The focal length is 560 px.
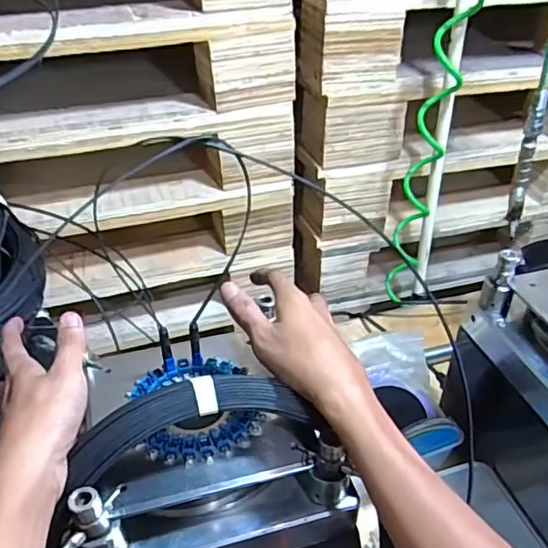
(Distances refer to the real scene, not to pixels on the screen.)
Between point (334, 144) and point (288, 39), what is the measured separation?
16.6 cm

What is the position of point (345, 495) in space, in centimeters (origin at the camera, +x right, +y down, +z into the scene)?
(5.7, 17.7, 41.7)

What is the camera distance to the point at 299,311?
426 mm

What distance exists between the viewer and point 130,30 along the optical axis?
784 millimetres

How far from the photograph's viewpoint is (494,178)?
3.442ft

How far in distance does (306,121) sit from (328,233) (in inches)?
7.25

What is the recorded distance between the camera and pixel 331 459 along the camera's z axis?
394 mm

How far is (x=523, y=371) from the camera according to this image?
21.90 inches

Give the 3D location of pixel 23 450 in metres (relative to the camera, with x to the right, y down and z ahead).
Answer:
(-0.151, 0.109, 0.331)

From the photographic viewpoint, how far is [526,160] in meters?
0.808

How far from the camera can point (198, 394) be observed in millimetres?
388

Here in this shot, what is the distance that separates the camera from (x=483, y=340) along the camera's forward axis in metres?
0.626

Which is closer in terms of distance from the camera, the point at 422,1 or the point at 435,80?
the point at 422,1

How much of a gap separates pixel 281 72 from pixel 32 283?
1.497 ft

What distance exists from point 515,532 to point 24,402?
1.728 ft

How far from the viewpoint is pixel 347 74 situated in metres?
0.889

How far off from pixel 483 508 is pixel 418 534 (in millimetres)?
373

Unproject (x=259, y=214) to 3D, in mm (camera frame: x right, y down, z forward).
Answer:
(-20, -87, 969)

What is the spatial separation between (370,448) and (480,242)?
1011 mm
